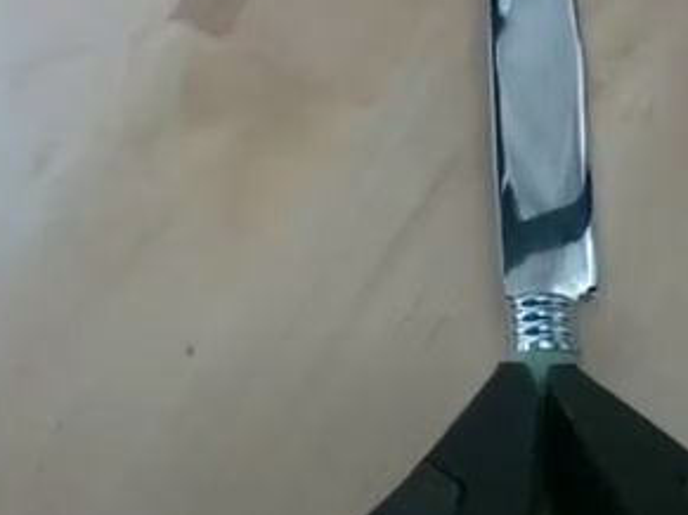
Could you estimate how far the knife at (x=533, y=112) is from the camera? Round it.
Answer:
13 cm.
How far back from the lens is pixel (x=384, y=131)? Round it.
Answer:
14 cm.
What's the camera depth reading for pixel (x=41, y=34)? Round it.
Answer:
15 cm.
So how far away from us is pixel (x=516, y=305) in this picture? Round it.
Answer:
12 cm.
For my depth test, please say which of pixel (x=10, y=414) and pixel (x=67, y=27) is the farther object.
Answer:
Pixel (x=67, y=27).
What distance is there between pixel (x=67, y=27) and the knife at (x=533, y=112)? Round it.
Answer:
9 cm.
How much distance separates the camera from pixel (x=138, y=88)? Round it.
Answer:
15 cm.
